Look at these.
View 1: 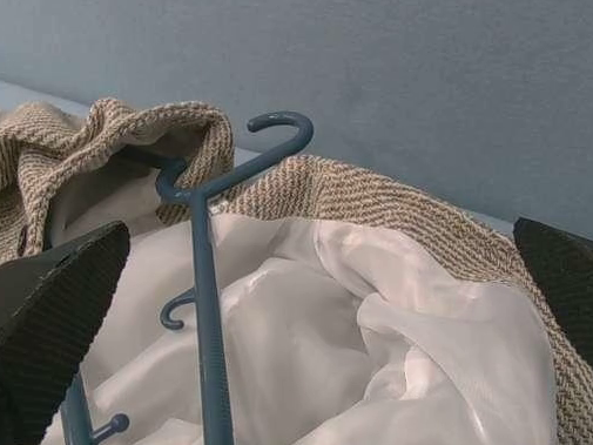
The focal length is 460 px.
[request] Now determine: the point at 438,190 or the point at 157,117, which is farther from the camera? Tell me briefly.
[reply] The point at 438,190.
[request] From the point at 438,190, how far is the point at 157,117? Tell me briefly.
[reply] ~7.4 inches
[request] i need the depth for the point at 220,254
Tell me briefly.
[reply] Depth: 8.5 inches.
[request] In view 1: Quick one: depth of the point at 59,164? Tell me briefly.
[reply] 9.0 inches from the camera.
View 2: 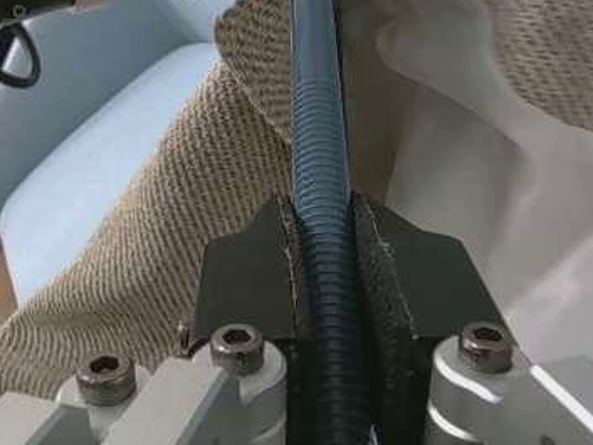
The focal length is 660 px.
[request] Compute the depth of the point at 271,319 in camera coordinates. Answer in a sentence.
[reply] I'd say 4.4 inches.
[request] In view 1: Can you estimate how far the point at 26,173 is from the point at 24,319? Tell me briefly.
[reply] roughly 7.3 inches
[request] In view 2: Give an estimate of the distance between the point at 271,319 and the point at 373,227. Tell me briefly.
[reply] roughly 1.6 inches
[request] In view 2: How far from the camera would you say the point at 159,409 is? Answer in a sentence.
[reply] It's 3.2 inches away.
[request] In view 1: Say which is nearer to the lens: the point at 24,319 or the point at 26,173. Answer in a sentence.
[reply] The point at 24,319 is closer.
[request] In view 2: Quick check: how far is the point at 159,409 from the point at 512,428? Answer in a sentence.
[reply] It's about 1.9 inches.
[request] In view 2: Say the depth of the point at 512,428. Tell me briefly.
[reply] Approximately 3.7 inches.
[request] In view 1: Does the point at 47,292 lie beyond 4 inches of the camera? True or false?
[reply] false
